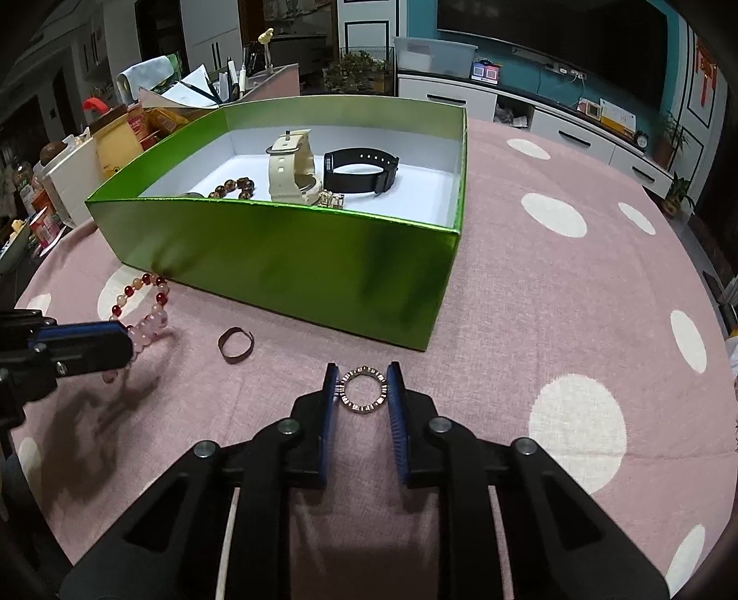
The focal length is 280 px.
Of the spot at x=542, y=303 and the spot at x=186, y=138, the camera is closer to the spot at x=542, y=303.
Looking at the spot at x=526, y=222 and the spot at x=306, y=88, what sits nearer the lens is the spot at x=526, y=222.
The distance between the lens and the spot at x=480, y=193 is twenty-four centimetres.
